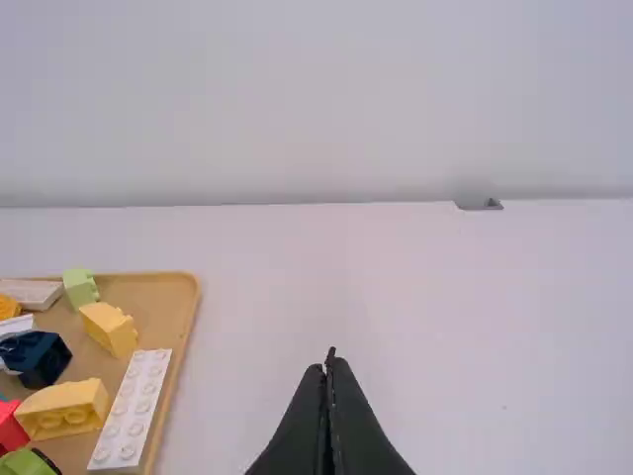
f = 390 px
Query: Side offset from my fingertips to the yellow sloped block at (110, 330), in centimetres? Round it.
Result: Left: 18 centimetres.
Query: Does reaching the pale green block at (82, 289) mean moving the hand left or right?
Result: Left.
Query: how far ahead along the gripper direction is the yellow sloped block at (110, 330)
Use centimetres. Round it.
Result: 18 centimetres.
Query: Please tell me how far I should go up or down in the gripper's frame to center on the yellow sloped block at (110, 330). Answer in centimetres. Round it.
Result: Down: 13 centimetres.
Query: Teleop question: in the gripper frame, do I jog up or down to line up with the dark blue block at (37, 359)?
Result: Down.
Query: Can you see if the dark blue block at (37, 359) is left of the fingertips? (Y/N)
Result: Y.
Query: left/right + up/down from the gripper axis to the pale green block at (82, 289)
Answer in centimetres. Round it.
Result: Left: 23 centimetres, down: 13 centimetres.
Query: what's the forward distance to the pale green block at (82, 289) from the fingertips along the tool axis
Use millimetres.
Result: 239 millimetres.
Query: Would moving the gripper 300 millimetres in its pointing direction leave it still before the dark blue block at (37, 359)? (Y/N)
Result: N.
